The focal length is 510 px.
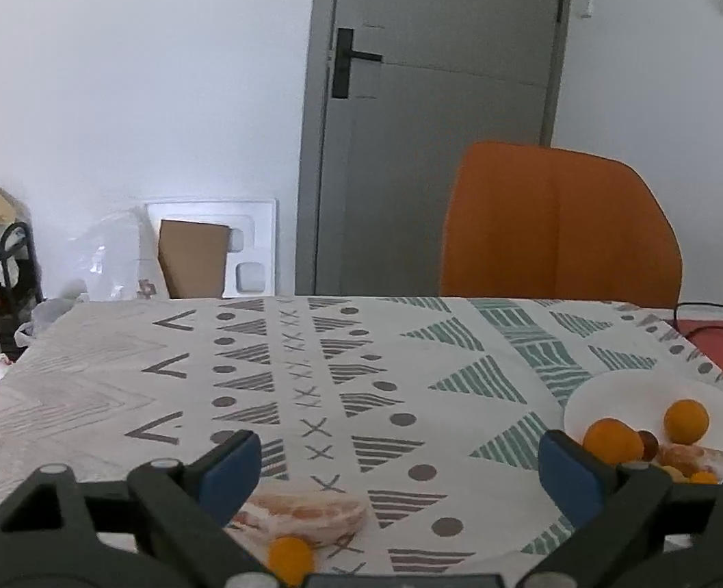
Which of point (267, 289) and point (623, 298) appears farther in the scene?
point (267, 289)

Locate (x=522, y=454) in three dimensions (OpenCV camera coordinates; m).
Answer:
(0.112, 0.112, 0.332)

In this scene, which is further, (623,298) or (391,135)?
(391,135)

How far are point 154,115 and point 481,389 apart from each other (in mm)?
1518

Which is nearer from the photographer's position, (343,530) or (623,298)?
(343,530)

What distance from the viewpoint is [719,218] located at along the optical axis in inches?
37.43

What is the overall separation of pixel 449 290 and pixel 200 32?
126.9 centimetres

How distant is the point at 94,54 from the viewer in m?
1.389

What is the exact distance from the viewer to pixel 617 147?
134.3 cm

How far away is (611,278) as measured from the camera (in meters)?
0.832

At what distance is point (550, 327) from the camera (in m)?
0.522

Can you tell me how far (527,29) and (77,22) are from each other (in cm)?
154.7

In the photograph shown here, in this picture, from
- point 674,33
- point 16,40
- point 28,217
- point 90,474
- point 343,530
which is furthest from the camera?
point 28,217

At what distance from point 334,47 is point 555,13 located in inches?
31.76

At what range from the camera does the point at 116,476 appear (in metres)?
0.282

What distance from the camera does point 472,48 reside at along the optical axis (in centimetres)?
156.3

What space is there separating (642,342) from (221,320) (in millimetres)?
447

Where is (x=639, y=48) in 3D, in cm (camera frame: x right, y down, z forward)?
(78.0, -72.1, 117.8)

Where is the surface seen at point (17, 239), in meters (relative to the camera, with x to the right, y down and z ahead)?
(-1.207, -0.203, 1.476)

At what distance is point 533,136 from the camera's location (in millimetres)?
1714

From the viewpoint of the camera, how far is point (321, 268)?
179.4cm

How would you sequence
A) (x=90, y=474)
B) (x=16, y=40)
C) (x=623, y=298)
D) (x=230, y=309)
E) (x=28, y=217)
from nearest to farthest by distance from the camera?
(x=90, y=474) → (x=230, y=309) → (x=623, y=298) → (x=16, y=40) → (x=28, y=217)

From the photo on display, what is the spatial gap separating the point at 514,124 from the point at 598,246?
3.290ft
